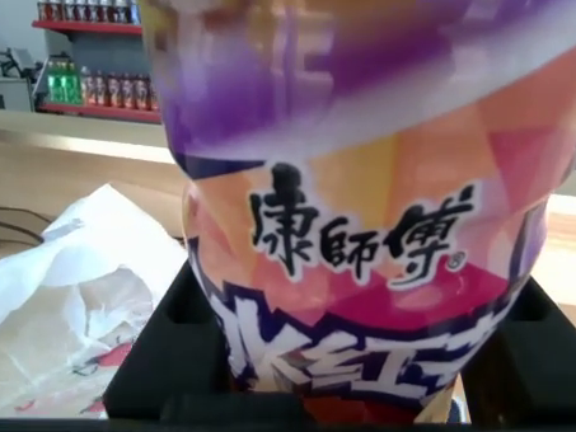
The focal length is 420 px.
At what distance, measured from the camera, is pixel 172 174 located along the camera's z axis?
0.592 m

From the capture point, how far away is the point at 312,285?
0.203 feet

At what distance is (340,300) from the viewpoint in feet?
0.204

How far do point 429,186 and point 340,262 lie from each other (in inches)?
0.64

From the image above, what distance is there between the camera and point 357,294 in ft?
0.201

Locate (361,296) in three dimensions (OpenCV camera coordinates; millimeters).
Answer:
(11, 12, 62)

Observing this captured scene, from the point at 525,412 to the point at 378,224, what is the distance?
42mm

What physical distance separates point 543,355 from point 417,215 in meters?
0.042

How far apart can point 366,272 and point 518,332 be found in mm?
39

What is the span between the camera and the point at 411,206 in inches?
2.14

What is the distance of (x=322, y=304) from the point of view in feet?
0.207

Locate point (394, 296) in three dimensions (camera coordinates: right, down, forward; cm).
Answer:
(1.6, 1.2, 6.1)

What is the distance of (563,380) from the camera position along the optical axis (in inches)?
2.63

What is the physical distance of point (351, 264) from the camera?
59 mm

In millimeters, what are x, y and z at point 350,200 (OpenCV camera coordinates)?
(8, -2, 55)

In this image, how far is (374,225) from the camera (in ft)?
0.184

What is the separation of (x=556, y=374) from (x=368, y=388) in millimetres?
32
